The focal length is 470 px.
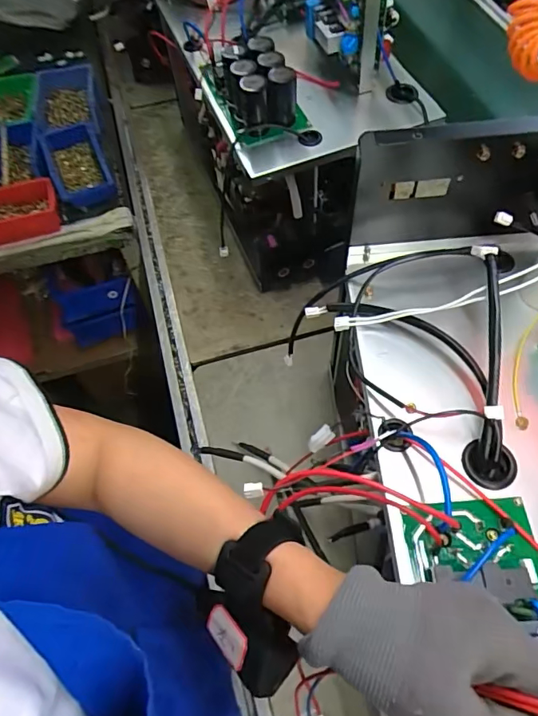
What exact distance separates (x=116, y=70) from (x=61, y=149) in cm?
33.8

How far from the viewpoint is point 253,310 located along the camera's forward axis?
0.785m

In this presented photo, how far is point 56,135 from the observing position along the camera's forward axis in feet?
3.011

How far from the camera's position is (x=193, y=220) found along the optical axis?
896mm

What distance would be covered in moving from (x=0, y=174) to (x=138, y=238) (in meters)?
0.293

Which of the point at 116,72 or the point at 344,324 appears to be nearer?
the point at 344,324

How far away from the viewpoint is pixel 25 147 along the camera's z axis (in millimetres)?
926

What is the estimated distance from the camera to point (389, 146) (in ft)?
1.277

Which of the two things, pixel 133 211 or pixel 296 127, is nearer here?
pixel 296 127

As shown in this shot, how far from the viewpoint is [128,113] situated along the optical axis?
1.062 m

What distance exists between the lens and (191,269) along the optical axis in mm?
841

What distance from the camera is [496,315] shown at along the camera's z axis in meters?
0.390

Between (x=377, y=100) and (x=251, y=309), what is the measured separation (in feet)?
1.153

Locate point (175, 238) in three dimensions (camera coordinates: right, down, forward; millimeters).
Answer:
(-173, -222, 872)

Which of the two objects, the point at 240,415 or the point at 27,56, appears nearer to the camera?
the point at 240,415

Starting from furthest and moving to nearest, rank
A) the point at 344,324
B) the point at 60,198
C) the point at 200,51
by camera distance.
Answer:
the point at 60,198 → the point at 200,51 → the point at 344,324

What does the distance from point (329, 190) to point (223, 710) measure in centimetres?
66.9

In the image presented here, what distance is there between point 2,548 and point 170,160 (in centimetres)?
90.2

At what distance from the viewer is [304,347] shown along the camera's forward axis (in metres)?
0.741

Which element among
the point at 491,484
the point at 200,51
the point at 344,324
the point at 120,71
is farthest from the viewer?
the point at 120,71

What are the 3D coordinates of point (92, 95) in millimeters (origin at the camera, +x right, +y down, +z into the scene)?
(-352, -526, 945)

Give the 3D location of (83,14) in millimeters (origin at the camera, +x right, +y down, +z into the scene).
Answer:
(-437, -809, 1111)

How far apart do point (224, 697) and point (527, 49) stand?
2.689ft
